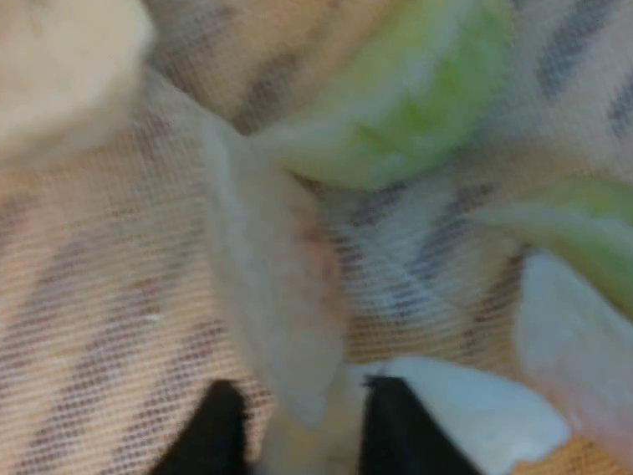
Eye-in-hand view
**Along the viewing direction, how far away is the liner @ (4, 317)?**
Somewhere near 13.0 cm.

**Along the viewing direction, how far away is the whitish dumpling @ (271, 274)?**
Somewhere near 11.7 cm.

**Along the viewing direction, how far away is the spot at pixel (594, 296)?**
Somewhere near 11.8 cm.

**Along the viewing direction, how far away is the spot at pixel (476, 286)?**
Somewhere near 13.0 cm.

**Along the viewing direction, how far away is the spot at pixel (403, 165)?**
Somewhere near 11.8 cm.

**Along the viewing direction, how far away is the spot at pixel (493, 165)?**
Somewhere near 13.0 cm.

